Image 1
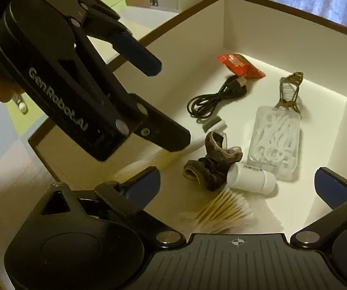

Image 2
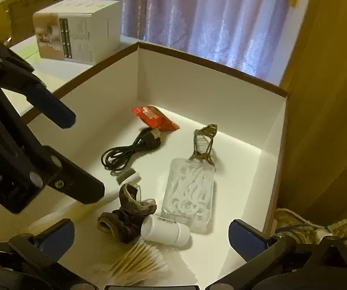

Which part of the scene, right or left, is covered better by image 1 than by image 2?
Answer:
left
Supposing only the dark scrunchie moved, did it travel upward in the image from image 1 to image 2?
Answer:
no
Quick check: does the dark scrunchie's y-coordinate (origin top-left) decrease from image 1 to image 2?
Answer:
no
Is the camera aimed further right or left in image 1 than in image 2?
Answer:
left
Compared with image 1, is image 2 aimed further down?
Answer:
no
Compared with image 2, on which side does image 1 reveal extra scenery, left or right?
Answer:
left
